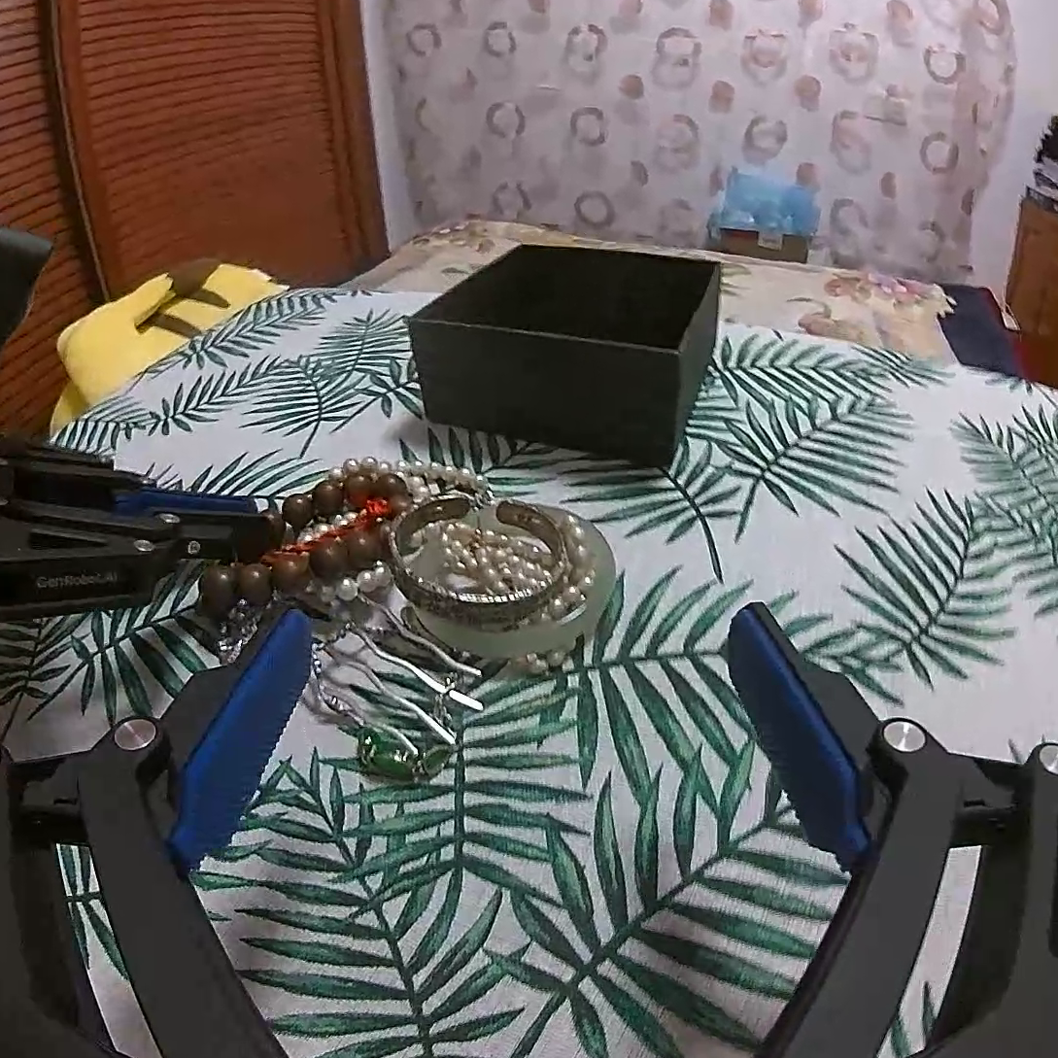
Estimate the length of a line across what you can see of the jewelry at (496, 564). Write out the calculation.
Real size ≈ 6.0 cm
Edges: (390, 551), (569, 573)
Size in pixels = √((569 - 390)² + (573 - 551)²) = 180 px
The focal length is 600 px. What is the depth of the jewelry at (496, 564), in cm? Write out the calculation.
Distance from the camera = focal length · real size / size in pixels = 600 · 6.0 / 180 = 20.0 cm
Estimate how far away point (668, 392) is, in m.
0.235
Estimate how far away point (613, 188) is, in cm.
203.3
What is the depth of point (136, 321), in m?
0.638
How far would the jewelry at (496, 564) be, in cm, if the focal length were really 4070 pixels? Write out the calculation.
Distance from the camera = focal length · real size / size in pixels = 4070 · 6.0 / 180 = 135.7 cm
